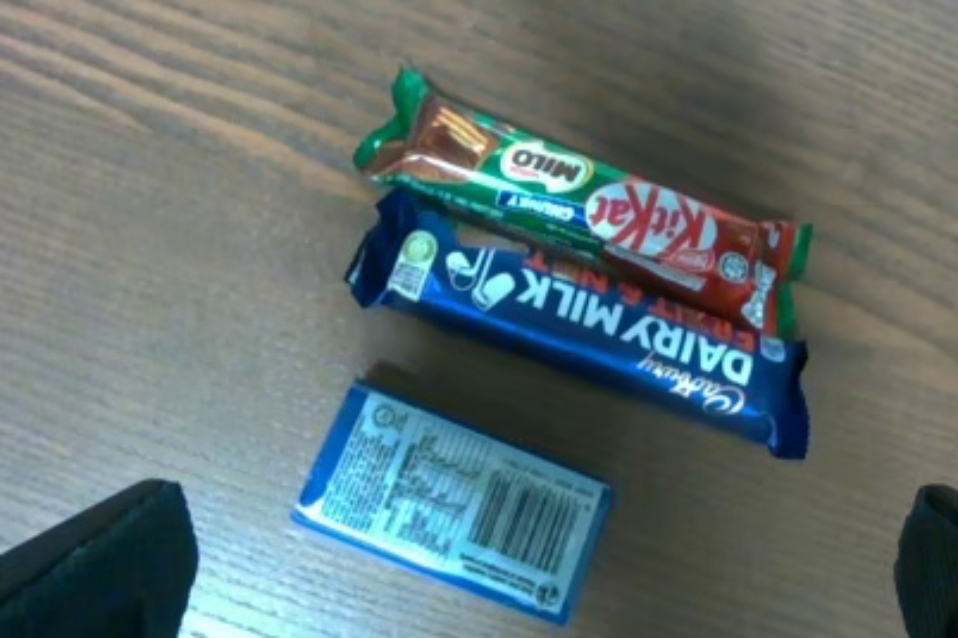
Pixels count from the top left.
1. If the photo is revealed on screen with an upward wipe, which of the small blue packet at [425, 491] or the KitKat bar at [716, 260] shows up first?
the small blue packet
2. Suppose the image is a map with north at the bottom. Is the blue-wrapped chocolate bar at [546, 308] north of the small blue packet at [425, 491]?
no
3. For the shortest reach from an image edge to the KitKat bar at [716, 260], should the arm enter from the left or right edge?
right
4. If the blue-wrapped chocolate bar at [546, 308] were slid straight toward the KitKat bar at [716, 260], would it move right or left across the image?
right
